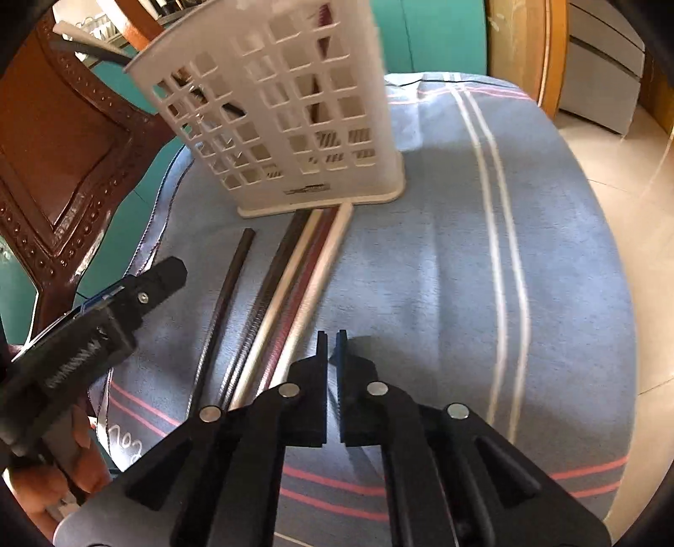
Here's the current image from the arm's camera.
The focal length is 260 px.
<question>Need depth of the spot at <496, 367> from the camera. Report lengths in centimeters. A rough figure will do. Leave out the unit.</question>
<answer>10</answer>
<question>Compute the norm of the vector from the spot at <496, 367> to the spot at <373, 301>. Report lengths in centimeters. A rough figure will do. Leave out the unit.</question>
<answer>8</answer>
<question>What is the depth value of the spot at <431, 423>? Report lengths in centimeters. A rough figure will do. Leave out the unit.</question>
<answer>6</answer>
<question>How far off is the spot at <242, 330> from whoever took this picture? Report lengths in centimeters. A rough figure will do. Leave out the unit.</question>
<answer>15</answer>
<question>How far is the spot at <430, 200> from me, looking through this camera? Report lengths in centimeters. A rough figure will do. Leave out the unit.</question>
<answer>16</answer>
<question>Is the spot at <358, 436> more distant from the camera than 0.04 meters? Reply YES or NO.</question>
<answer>YES</answer>
